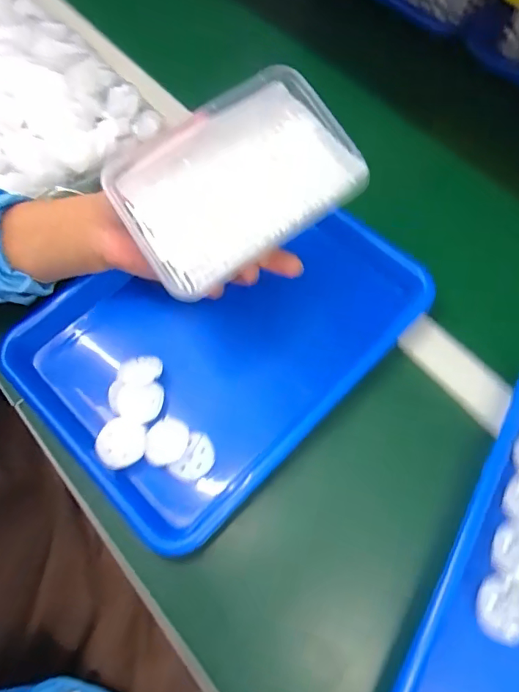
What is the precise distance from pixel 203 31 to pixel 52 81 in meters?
0.422

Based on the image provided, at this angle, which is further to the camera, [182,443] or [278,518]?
[278,518]

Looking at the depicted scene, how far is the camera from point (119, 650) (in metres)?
0.440

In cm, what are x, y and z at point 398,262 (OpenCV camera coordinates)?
(12.9, -7.8, 45.1)

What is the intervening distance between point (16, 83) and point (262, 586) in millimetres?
729

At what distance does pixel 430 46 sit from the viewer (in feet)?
2.013

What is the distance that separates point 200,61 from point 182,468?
75.6cm

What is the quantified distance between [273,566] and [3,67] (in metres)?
0.737

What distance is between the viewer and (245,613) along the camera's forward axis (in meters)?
0.730

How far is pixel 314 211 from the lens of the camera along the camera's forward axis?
0.351 m

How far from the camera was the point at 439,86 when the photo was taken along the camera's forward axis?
666 millimetres

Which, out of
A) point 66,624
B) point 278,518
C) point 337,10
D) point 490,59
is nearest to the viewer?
point 66,624

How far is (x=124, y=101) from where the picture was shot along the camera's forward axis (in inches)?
21.17

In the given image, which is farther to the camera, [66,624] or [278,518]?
[278,518]

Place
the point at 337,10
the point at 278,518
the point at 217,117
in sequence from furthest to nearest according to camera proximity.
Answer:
the point at 278,518
the point at 337,10
the point at 217,117

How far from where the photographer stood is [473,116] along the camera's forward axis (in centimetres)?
68.0

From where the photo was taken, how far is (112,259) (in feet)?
1.344

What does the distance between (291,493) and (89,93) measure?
2.052 feet

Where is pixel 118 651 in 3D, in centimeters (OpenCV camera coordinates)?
(-12.7, 27.5, 43.7)

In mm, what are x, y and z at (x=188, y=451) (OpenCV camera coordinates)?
(-58, 86, 396)

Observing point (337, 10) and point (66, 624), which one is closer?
point (66, 624)

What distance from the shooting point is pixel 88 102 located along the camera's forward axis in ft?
1.702

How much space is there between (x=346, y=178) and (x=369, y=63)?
0.460 meters
